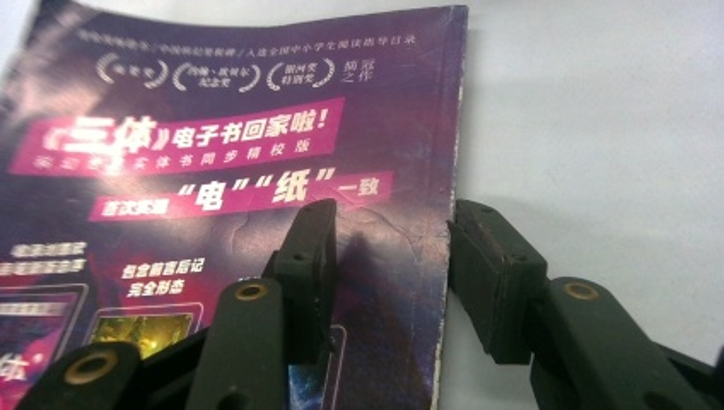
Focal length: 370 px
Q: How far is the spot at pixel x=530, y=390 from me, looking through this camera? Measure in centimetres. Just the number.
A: 9.3
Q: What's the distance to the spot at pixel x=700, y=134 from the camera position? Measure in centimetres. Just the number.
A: 10.5
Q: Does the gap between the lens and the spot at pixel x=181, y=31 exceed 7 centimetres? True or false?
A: True.
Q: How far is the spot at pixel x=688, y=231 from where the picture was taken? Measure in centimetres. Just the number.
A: 9.7
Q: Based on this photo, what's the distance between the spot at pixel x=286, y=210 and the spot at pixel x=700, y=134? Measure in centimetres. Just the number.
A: 12.0
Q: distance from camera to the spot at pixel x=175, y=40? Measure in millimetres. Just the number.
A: 170
